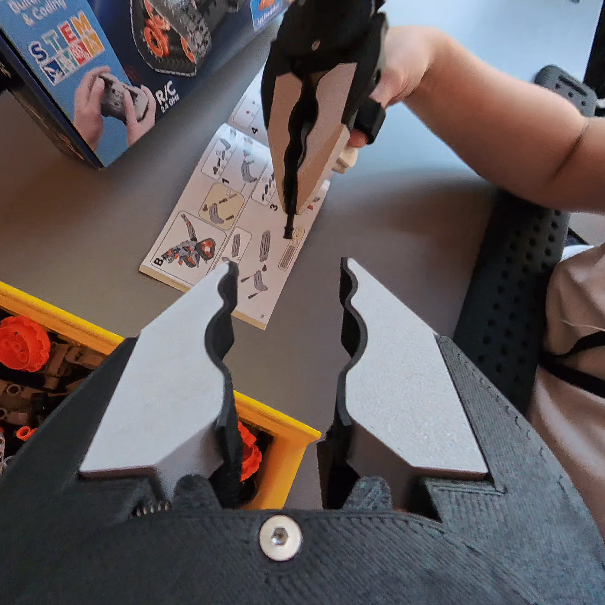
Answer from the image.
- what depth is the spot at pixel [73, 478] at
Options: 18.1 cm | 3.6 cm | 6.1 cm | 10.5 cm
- 6.1 cm
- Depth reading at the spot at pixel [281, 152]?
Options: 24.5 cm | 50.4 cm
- 24.5 cm
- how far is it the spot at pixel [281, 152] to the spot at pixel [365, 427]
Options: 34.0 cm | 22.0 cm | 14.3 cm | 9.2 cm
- 22.0 cm
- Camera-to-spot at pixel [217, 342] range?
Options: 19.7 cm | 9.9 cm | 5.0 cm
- 9.9 cm
